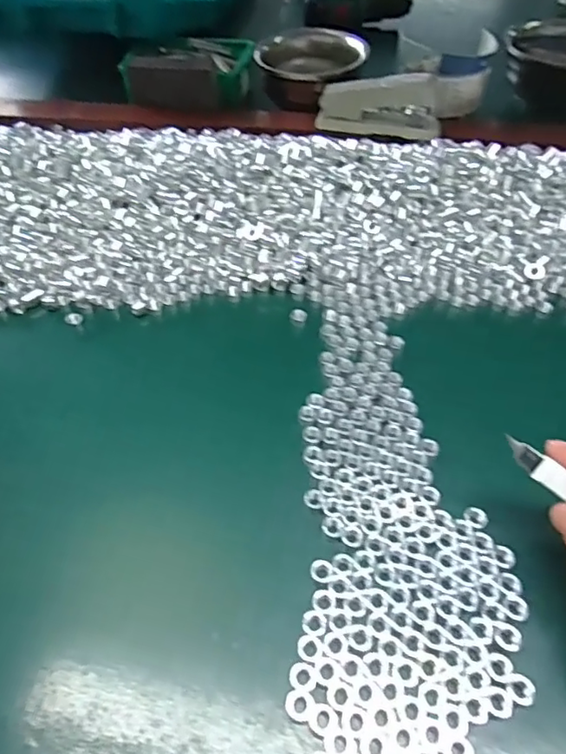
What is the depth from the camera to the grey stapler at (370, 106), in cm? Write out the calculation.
Edges: (314, 121), (439, 121)
True size parallel to the image plane ≈ 12.7 cm
Size in the image = 439 - 314 = 125 px
Focal length ≈ 560 px
Depth = focal length * true size / size in the image = 560 * 12.7 / 125 = 56.9 cm
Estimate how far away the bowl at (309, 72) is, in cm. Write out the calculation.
Edges: (253, 54), (370, 54)
True size parallel to the image plane ≈ 13.5 cm
Size in the image = 370 - 253 = 117 px
Depth = focal length * true size / size in the image = 560 * 13.5 / 117 = 64.6 cm
